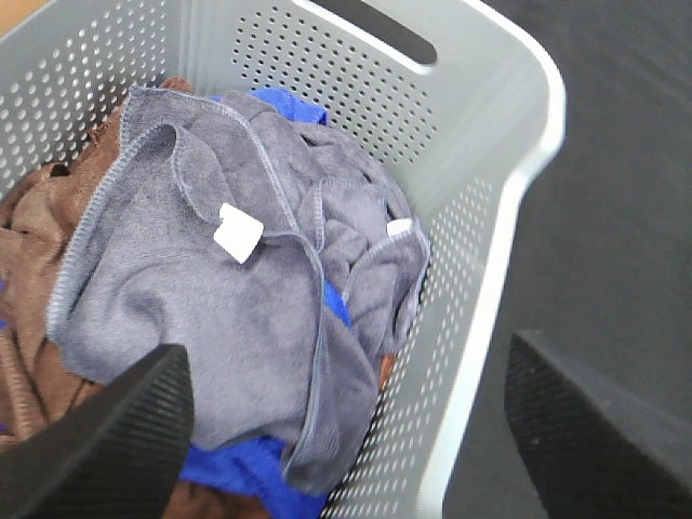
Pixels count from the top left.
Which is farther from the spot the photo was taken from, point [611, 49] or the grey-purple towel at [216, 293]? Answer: point [611, 49]
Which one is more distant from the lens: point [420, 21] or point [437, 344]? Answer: point [420, 21]
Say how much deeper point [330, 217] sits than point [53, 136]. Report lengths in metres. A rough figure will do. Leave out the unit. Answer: 0.07
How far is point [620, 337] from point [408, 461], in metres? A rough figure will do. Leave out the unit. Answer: 0.34
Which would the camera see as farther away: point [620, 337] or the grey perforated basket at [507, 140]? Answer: point [620, 337]
